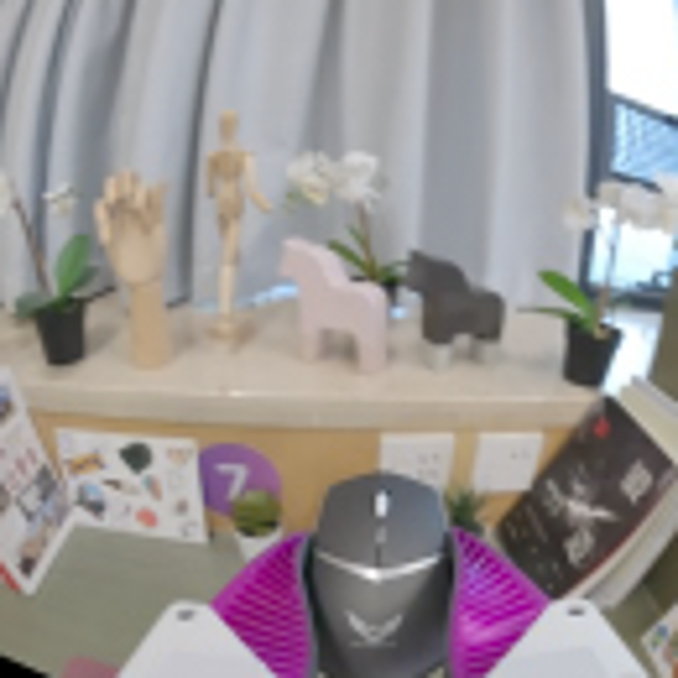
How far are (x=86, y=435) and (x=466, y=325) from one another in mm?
523

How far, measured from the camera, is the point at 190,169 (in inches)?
30.76

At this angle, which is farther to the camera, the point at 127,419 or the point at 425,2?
the point at 425,2

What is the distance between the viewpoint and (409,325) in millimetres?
761

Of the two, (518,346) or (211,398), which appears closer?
(211,398)

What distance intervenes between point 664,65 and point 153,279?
1.413 m

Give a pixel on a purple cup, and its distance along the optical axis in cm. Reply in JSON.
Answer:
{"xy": [242, 477], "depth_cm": 54.4}

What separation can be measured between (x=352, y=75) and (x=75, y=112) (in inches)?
21.07

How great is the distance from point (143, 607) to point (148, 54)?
2.810 feet

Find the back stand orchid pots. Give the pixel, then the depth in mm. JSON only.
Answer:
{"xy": [581, 325], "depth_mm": 545}

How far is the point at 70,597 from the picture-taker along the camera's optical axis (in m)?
0.420

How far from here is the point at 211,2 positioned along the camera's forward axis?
2.195ft

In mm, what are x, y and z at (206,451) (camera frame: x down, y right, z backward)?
(135, -165, -533)

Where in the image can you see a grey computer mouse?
(378, 597)

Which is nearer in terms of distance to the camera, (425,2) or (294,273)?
(294,273)

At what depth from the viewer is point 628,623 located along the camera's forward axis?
0.388 m

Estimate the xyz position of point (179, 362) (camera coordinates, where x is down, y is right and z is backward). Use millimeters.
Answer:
(29, -213, -586)

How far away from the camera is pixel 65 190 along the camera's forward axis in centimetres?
52.0

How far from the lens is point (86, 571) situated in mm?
467

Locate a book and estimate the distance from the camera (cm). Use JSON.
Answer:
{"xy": [597, 492], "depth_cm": 44.2}

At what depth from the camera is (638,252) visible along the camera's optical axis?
1.072 meters

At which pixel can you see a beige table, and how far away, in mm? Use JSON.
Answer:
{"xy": [101, 560], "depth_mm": 492}
